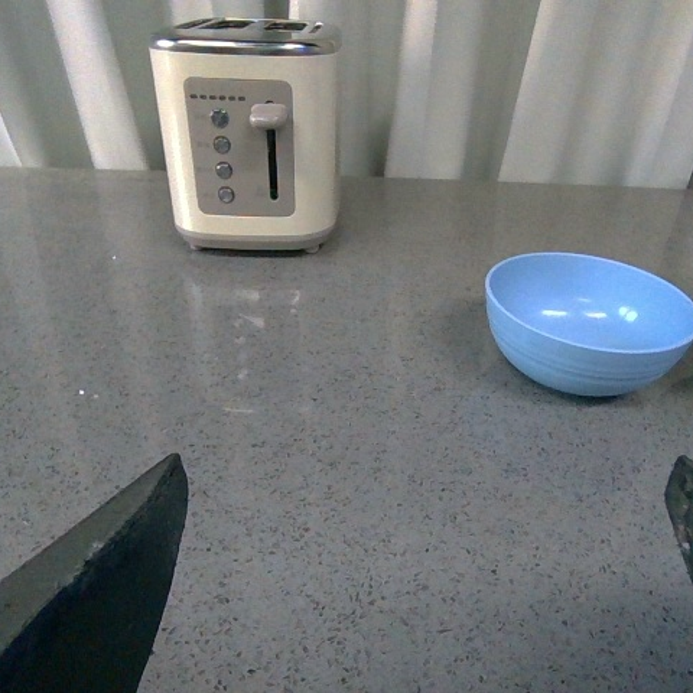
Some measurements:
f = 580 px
What is the forward (approach-axis) distance from the jaw tips to the cream-coloured boxy appliance?
A. 9.9 in
B. 16.4 in
B
Which way is the cream-coloured boxy appliance from the gripper, left or right?
A. right
B. left
B
